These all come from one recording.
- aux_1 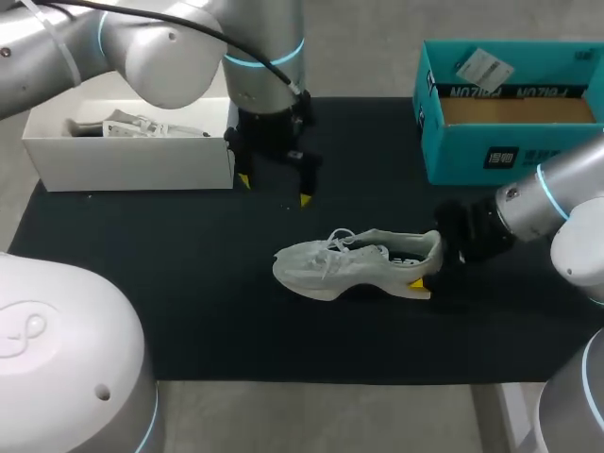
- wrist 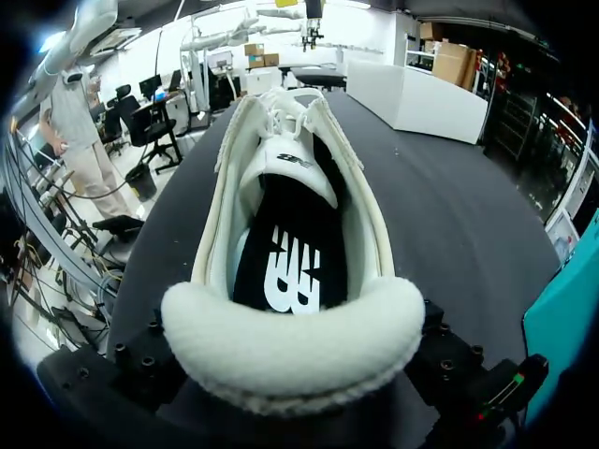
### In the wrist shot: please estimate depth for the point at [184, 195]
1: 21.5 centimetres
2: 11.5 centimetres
1

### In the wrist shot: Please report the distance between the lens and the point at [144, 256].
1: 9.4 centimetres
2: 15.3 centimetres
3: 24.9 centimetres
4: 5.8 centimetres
2

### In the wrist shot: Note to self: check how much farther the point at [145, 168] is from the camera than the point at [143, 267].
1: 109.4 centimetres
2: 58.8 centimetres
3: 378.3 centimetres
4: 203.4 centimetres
1

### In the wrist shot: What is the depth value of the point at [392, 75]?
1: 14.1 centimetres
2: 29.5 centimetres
2

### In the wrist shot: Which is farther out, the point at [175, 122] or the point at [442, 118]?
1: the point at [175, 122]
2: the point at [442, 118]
1

